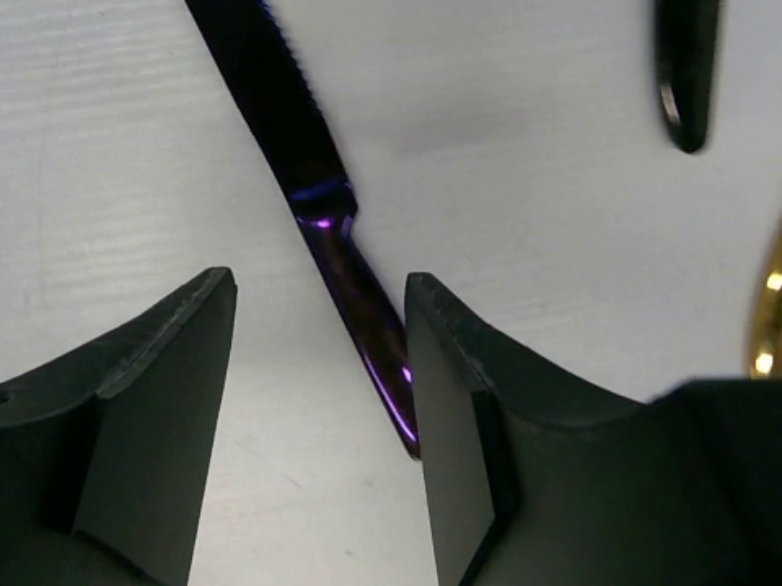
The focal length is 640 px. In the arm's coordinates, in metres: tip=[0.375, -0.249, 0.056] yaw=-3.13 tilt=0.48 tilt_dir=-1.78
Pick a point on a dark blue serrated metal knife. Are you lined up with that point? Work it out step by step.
Dark blue serrated metal knife: at (245, 41)
Where the gripper would land: (309, 219)
Error right in the picture ≈ -0.015 m
Error up in the picture ≈ 0.050 m
Picture right, in the arm's axes = (cos(yaw), sin(yaw)) = (cos(-3.13), sin(-3.13)) = (-1.000, -0.012)
Picture up, in the arm's axes = (-sin(yaw), cos(yaw)) = (0.012, -1.000)
Move = error right * picture right + error up * picture up = -0.015 * (-1.000, -0.012) + 0.050 * (0.012, -1.000) = (0.016, -0.050) m
New position = tip + move = (0.375, -0.249) + (0.016, -0.050) = (0.391, -0.299) m
Length of the move = sqrt(0.016^2 + (-0.050)^2) = 0.052 m
Lined up (within 0.02 m)? 0.052 >= 0.02, so no
